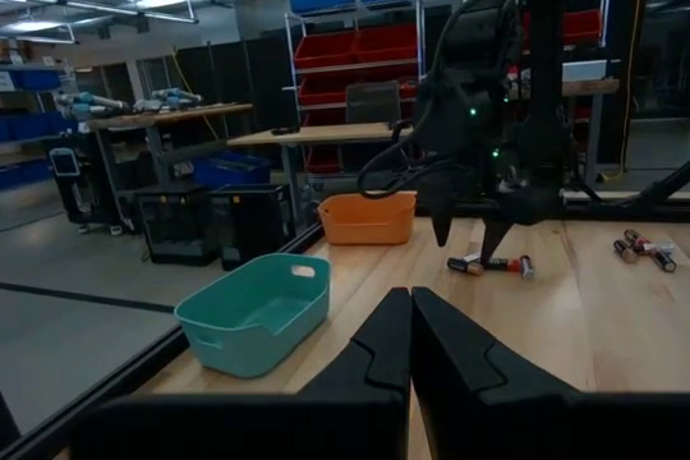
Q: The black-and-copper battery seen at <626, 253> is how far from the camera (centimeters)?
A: 53.6 centimeters
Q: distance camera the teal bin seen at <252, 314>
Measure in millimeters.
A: 471 millimeters
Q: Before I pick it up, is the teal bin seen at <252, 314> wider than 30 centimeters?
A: no
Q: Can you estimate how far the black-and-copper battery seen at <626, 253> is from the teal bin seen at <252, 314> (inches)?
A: 18.8 inches
